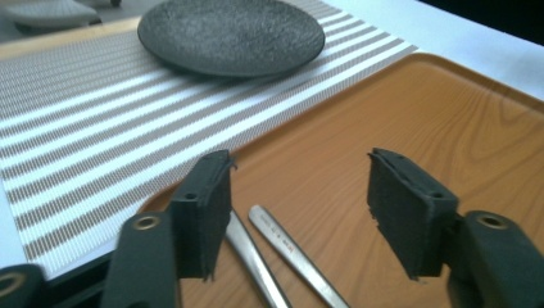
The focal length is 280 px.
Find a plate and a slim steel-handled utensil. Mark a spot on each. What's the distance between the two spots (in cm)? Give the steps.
Plate: pixel (221, 37), depth ≈ 32.2 cm
Slim steel-handled utensil: pixel (268, 227), depth ≈ 17.2 cm
Difference across the image ≈ 18.9 cm
Depth difference = 32.2 − 17.2 = 15.0 cm
Total distance = √(difference across the image² + depth difference²) = √(18.9² + 15.0²) = 24.1 cm
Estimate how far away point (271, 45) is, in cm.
32.1
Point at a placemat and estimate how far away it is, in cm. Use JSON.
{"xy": [112, 121], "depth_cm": 22.9}
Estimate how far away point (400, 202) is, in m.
0.082
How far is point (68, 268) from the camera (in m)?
0.150
